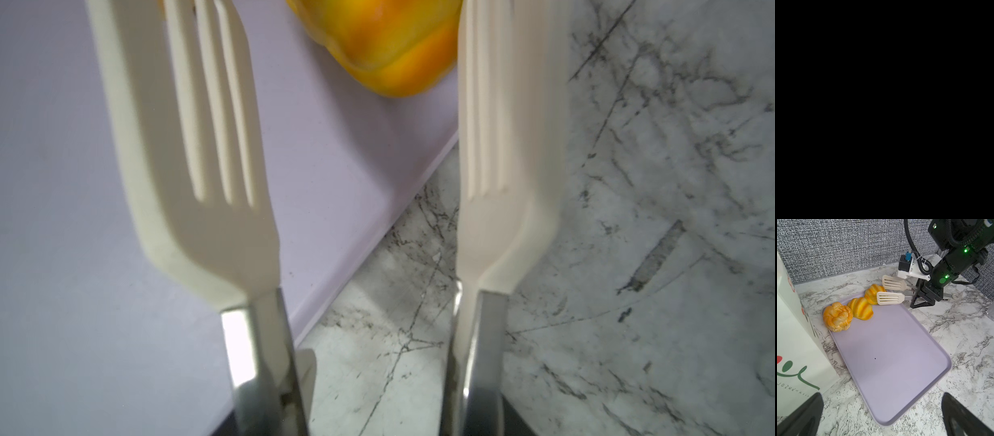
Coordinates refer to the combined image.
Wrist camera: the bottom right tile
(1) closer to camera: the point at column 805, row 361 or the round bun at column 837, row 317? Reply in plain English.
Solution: That's the point at column 805, row 361.
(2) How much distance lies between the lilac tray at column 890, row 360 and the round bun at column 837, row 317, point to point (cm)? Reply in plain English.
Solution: Around 18.9 cm, point to point.
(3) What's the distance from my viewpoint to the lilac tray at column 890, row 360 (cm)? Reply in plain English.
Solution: That's 34.3 cm.
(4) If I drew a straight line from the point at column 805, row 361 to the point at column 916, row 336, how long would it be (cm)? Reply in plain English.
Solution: Just about 31.6 cm.
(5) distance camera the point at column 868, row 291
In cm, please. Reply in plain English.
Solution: I'd say 41.4 cm.
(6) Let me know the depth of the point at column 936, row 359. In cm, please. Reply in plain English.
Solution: Roughly 36.8 cm from the viewpoint.
